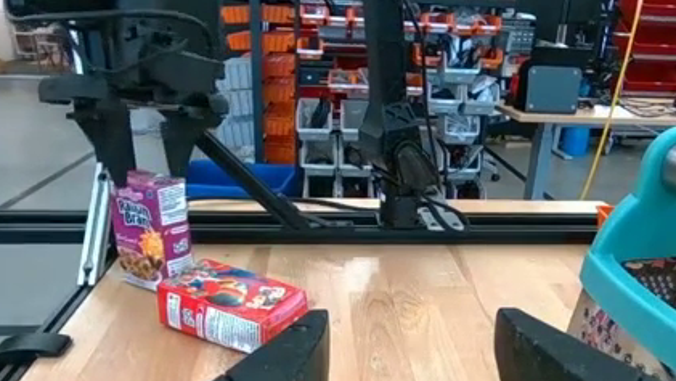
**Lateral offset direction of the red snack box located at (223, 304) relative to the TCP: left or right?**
Pretty sure it's left.

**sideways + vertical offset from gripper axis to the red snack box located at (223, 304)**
It's 134 mm to the left and 162 mm down.

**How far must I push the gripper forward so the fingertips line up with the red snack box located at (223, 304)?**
Looks like 323 mm.

